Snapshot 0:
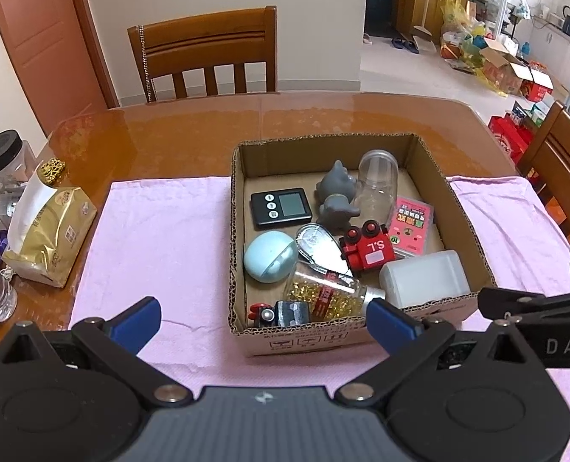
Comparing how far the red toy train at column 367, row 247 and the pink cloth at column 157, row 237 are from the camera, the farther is the pink cloth.
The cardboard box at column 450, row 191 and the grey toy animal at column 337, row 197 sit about 13.6 centimeters from each other.
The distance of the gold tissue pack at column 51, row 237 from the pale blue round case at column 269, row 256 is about 27.5 centimeters.
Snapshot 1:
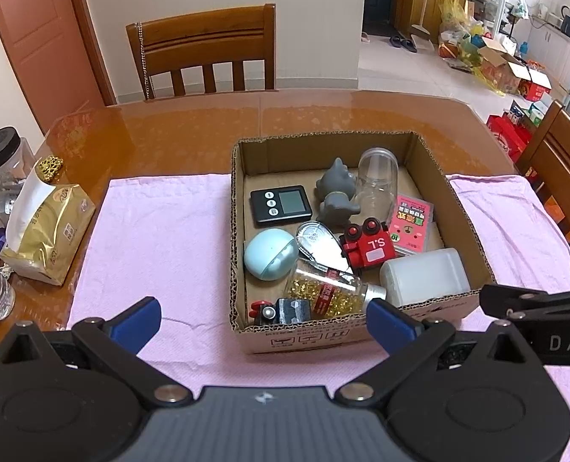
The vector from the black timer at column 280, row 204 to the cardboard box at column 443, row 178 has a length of 20.4 centimeters.
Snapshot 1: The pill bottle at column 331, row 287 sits 28.0 centimeters from the camera.
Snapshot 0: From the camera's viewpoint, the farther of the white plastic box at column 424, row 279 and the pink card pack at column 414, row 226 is the pink card pack.
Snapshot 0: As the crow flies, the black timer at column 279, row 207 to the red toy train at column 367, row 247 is 12.1 centimeters.
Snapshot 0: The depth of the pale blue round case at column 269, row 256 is 32.2 centimeters.
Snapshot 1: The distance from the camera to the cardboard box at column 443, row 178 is 34.7 centimeters.
